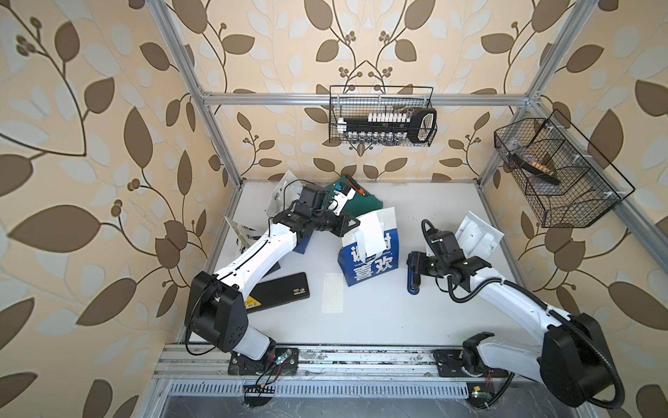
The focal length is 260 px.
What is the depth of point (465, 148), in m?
1.13
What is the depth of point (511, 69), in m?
0.87
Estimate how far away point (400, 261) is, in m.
0.94
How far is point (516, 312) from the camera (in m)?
0.50
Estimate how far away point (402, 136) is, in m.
0.89
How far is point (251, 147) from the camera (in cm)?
112.1
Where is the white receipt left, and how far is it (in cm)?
(331, 300), 88.1 cm
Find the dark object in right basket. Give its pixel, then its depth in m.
(527, 167), 0.759 m
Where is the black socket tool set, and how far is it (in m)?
(415, 126), 0.853 m
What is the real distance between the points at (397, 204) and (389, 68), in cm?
52.9
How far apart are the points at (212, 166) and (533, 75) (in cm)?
124.4
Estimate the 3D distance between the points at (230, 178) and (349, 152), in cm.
58.0
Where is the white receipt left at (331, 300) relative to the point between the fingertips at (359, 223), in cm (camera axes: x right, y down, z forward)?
-9.3, 26.9, 8.6
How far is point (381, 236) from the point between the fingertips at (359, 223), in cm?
8.7
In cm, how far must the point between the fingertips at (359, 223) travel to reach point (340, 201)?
11.5
